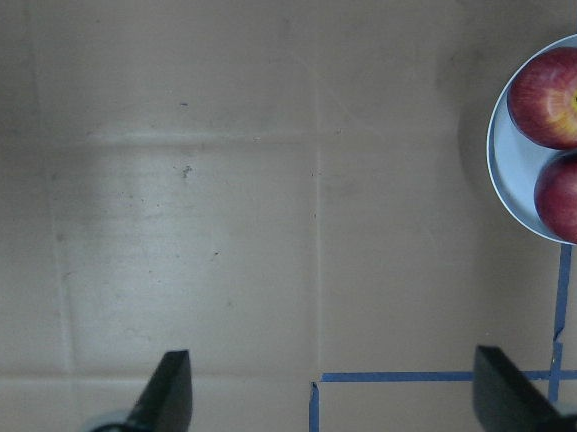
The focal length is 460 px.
How far the fingers are from the plate seen at (x=504, y=171)? -> 30.9 centimetres
